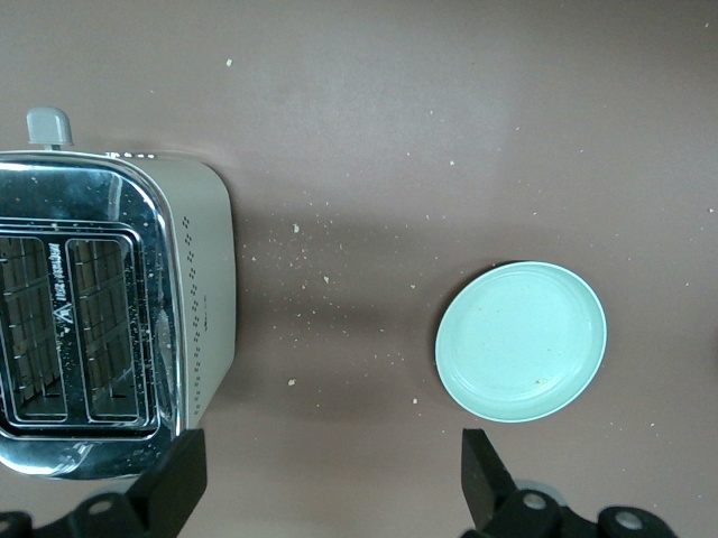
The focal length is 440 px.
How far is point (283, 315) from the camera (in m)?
0.50
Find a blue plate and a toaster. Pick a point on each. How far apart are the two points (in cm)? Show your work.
Blue plate: pixel (522, 333), depth ≈ 51.1 cm
Toaster: pixel (81, 386), depth ≈ 31.3 cm
Offset in the image plane ≈ 39.3 cm
Depth offset = 51.1 - 31.3 = 19.8 cm
Distance = √(offset in the image plane² + depth offset²) = √(39.3² + 19.8²) = 44.0 cm
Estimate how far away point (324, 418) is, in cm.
53.5
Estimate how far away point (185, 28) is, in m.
0.42
